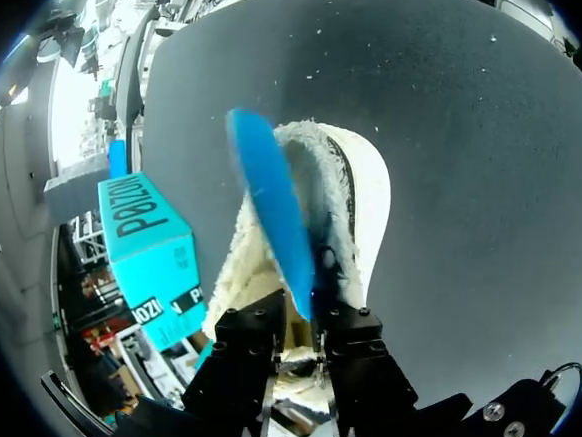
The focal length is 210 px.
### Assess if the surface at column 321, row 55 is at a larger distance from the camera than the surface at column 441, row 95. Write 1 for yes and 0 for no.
1

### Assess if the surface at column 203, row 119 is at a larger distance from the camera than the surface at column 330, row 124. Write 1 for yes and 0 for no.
1

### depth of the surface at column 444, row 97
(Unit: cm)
8.1 centimeters

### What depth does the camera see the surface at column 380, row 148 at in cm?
11.8 centimeters

